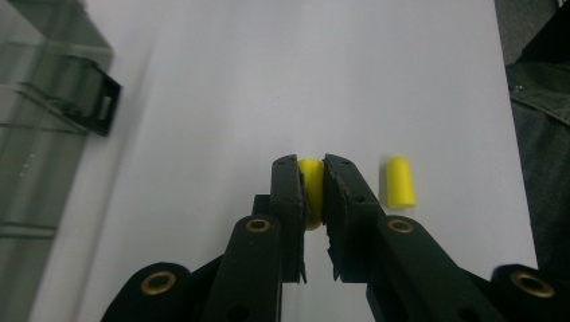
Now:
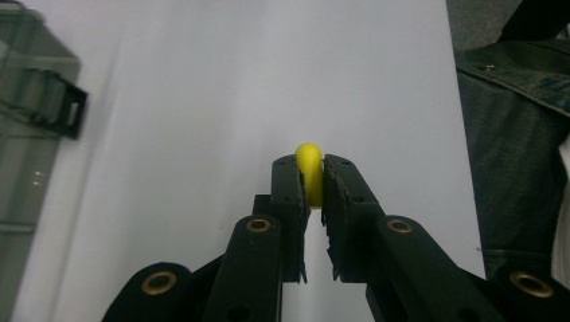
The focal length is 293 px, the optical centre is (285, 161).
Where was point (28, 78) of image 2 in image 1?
[67, 66]
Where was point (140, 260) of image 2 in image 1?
hidden
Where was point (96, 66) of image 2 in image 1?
[129, 58]
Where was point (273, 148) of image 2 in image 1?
[318, 158]
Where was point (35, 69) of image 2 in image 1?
[74, 56]
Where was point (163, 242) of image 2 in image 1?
[197, 254]
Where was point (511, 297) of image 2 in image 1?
on the gripper
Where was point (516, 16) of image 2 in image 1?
[539, 38]
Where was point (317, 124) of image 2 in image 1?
[365, 135]
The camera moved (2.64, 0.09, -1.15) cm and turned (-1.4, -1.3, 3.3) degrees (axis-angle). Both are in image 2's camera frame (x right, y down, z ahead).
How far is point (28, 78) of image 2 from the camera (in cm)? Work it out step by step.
Same point in image 1: (67, 66)
Lens distortion: small
Without the rotation = (67, 66) rotated by (1.4, 1.3, -3.3) degrees = (70, 72)
Disparity in x = 70 − 28 = 42 px
Pixels from centre = 70 − 285 = -215 px
Depth = (focal length × move right − pixels from centre × move ahead) / disparity = (293 × 2.64 − (-215) × (-1.15)) / 42 = (773.52 − 247.25) / 42 = 526.27 / 42 = 12.5 cm
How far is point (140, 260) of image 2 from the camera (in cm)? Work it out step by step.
Same point in image 1: hidden, so can't triangulate
Depth by eye ≈ 14.3 cm
